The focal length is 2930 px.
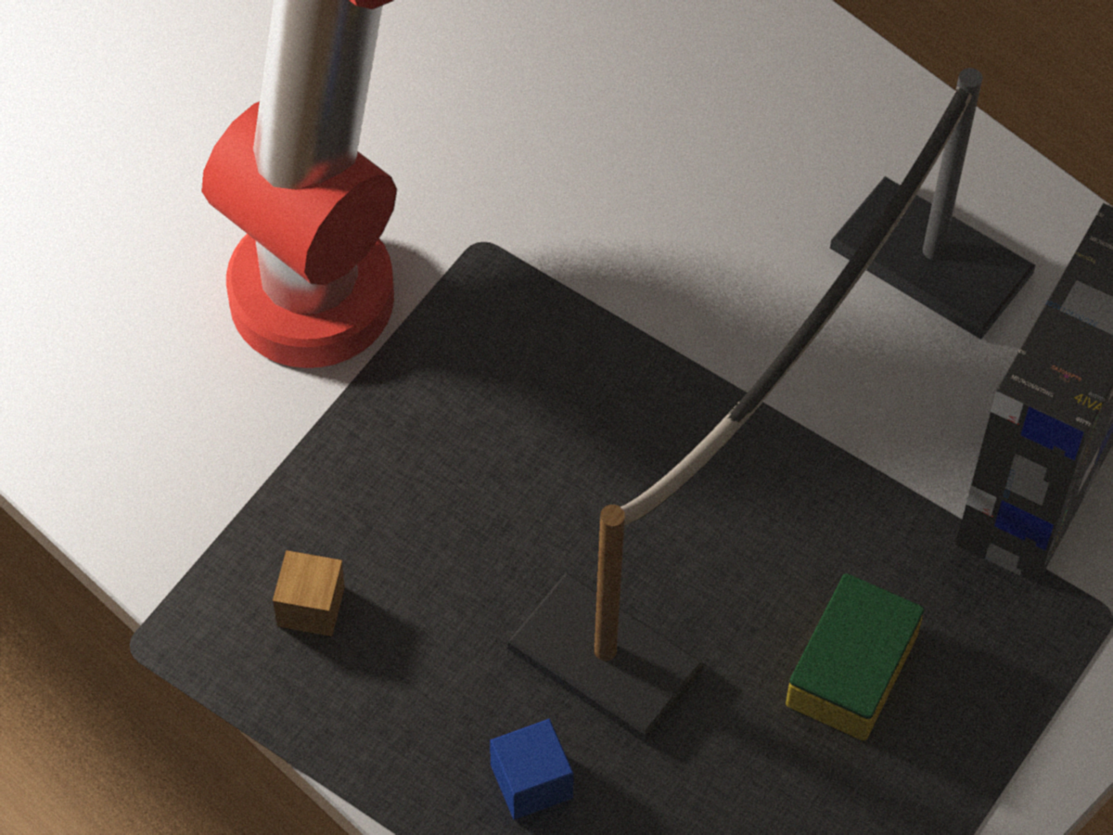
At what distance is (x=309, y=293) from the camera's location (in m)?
1.980

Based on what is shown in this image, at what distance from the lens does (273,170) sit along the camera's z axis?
188.3 cm

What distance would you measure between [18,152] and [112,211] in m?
0.088

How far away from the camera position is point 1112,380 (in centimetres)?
178.6

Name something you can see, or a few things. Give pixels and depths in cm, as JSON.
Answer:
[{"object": "cube", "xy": [531, 769], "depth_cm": 182.4}, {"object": "box", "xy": [1048, 418], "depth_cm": 177.7}]

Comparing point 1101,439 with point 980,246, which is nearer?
point 1101,439

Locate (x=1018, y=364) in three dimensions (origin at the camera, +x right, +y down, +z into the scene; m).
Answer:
(0.283, -0.033, 1.792)

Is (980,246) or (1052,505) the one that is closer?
(1052,505)

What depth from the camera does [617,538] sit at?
1749 millimetres

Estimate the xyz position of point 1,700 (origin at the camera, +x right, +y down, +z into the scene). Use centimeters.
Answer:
(-49.2, 25.1, 259.5)

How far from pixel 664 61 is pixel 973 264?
0.285m

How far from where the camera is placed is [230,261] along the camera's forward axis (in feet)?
6.649

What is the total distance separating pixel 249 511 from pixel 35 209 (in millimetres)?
297

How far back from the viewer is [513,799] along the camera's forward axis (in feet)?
5.976

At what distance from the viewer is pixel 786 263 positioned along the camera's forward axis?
206.9cm

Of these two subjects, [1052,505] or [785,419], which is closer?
[1052,505]

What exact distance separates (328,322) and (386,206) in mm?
106

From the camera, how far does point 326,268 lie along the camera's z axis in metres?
1.924
